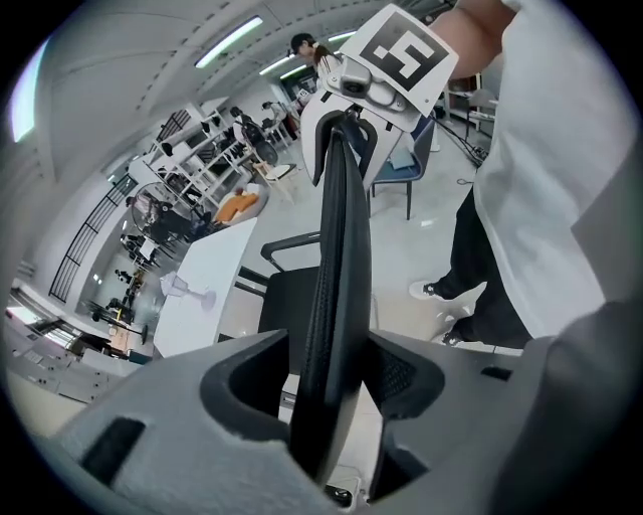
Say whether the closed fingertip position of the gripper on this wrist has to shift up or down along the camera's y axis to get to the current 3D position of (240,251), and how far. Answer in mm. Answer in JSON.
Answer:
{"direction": "up", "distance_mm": 73}

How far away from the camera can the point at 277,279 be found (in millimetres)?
820

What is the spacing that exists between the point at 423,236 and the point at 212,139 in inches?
172.43

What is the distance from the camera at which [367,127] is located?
12.6cm

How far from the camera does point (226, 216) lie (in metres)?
2.126

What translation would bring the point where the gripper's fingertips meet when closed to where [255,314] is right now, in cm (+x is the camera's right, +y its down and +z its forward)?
(-60.9, 47.4, 117.7)

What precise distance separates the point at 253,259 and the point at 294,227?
24.83 inches

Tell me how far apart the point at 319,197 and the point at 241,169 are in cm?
326.6

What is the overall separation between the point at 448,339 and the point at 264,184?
3.413 meters

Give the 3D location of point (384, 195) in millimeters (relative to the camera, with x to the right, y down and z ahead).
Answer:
(657, -640, 1454)

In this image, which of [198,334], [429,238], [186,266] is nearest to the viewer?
[198,334]

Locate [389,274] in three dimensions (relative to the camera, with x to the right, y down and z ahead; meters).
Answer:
(0.496, 0.125, 1.050)

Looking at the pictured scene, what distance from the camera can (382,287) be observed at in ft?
3.353

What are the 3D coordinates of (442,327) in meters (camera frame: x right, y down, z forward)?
(0.737, 0.428, 0.730)

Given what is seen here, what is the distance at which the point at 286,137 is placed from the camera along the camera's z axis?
4.017 m

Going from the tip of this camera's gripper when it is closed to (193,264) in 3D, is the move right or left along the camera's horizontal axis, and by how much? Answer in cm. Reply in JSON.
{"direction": "left", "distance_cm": 72.4}

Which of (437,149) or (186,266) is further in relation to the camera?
(437,149)

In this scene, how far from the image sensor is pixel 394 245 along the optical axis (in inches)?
45.02

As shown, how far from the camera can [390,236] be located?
1.197 m

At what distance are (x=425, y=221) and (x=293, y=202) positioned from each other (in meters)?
1.638

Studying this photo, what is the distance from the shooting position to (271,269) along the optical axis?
60.71 inches

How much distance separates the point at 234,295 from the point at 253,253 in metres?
0.555

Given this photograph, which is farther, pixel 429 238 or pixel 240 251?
pixel 429 238

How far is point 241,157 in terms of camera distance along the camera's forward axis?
3059mm

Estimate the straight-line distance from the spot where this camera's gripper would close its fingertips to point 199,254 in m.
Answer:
0.931

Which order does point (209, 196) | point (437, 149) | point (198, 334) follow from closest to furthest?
1. point (198, 334)
2. point (437, 149)
3. point (209, 196)

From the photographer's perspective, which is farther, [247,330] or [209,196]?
[209,196]
